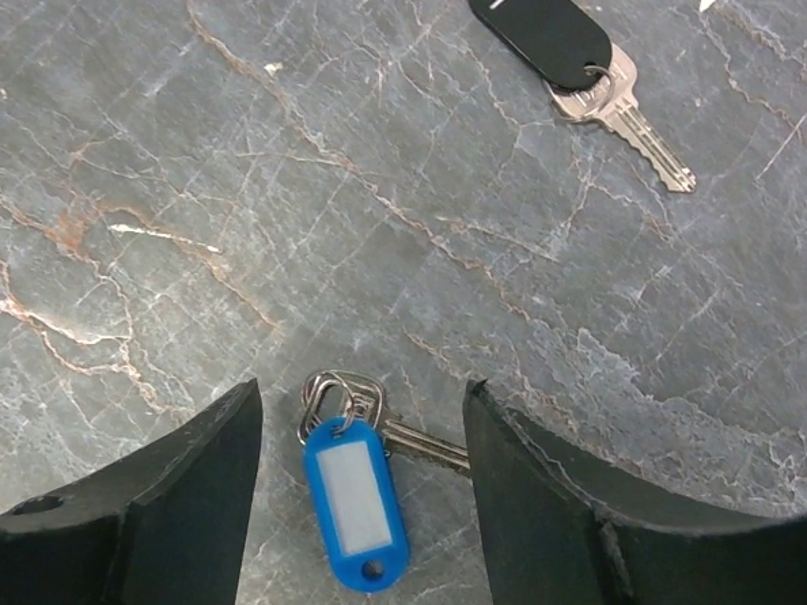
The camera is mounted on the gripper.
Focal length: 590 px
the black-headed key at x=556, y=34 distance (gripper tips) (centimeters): 11.6
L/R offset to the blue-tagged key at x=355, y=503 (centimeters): left by 0.2
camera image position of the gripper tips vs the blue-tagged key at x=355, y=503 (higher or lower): higher
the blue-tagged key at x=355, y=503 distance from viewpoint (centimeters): 15.8
